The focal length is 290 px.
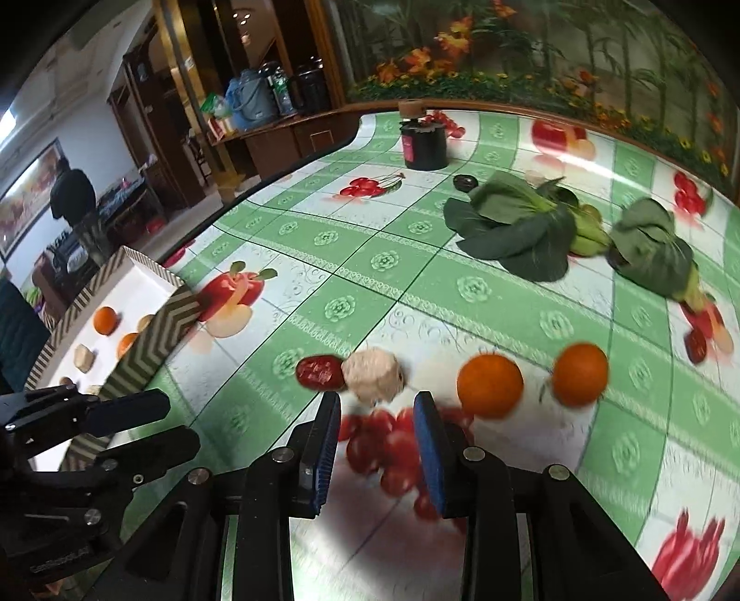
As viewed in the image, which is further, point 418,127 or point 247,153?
point 247,153

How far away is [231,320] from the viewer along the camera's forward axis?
20.2 cm

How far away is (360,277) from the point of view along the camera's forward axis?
203mm

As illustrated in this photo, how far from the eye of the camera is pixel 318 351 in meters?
0.17

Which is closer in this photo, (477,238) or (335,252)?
(477,238)

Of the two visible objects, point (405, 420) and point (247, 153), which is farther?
point (247, 153)

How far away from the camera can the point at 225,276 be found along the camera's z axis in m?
0.24

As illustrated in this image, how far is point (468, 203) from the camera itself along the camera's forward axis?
0.23 meters

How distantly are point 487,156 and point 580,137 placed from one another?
0.456ft

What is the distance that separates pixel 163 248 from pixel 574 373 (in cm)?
323.3

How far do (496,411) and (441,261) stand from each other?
120 mm

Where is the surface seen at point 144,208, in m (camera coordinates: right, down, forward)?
(-2.985, -1.587, 2.604)

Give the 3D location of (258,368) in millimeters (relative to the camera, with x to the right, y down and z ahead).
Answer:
(-72, 25, 169)

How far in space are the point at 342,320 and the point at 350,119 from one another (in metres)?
1.29

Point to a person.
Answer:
[72,194]

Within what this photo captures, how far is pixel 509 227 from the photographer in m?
0.18

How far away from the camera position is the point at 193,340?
0.651ft

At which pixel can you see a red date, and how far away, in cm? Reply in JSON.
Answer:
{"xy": [319, 370], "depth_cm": 14.2}

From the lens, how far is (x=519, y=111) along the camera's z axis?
0.67 m
